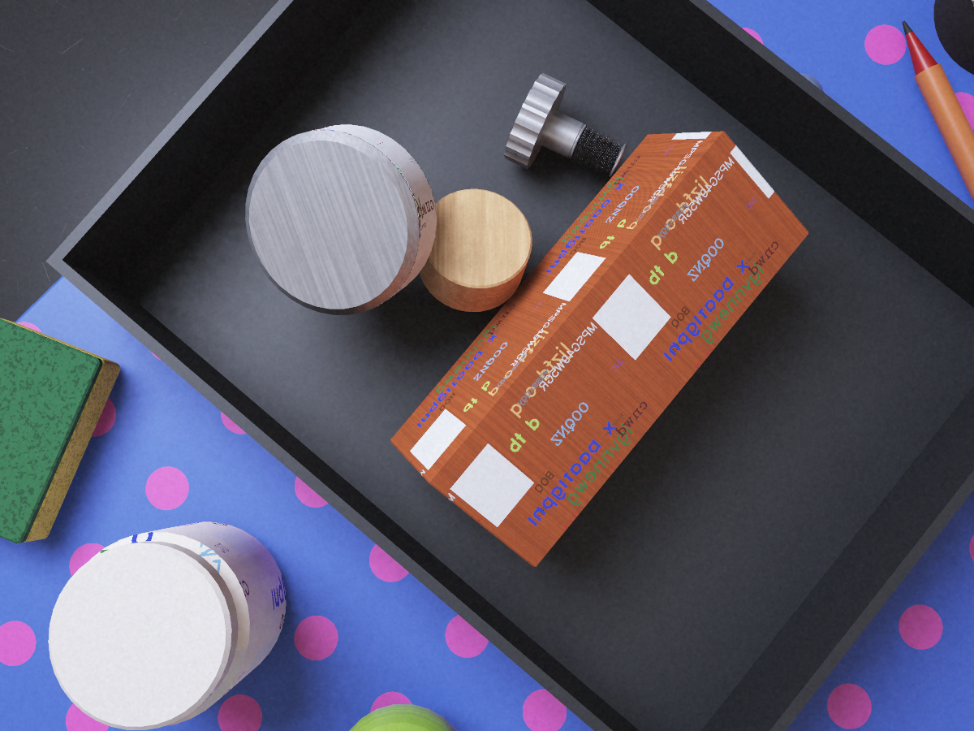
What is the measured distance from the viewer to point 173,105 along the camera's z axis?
128.1cm

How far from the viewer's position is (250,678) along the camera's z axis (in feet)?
1.693

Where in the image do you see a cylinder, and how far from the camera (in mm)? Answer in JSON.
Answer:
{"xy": [476, 250], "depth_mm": 475}

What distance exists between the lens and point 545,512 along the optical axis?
0.453 m

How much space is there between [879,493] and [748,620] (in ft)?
0.320

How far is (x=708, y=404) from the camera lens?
1.729ft

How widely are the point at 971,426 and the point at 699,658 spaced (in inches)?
7.13

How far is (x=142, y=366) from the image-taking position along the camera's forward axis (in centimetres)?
53.3

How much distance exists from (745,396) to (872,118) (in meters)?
0.173

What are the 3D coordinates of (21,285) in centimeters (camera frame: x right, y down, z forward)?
(-59.7, -10.3, 125.8)

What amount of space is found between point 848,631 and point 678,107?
0.943ft

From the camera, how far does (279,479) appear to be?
1.727 feet

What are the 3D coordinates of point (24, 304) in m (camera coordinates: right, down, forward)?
(-0.592, -0.079, 1.255)

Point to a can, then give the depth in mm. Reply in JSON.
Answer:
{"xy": [340, 218], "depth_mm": 440}

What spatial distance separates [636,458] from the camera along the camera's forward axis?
524 millimetres

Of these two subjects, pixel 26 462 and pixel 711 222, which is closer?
pixel 711 222

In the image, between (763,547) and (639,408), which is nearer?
(639,408)

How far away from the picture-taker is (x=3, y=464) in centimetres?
49.6

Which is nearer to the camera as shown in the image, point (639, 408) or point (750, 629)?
point (639, 408)
